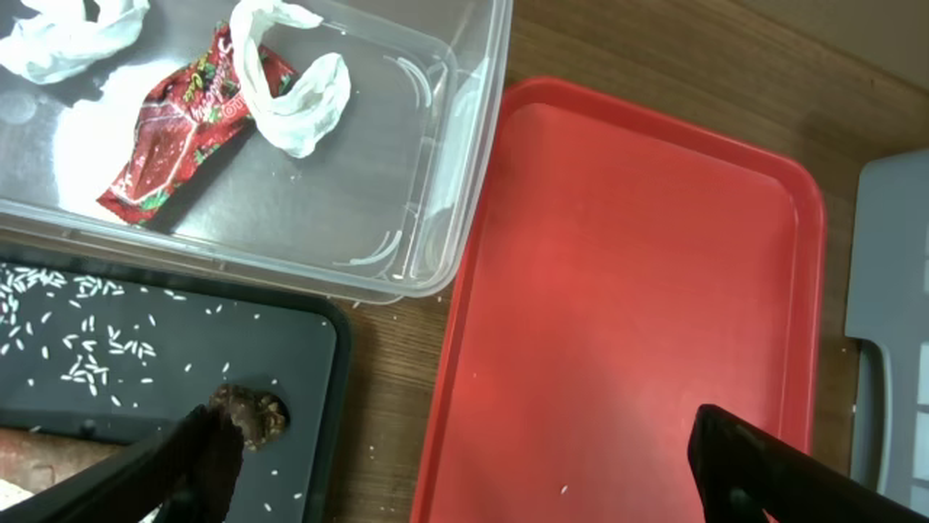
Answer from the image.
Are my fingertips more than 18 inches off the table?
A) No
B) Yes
A
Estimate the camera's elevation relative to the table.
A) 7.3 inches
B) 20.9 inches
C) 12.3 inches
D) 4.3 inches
C
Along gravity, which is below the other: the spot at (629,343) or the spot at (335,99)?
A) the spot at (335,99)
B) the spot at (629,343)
B
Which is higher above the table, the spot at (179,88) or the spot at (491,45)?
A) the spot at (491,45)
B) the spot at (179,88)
A
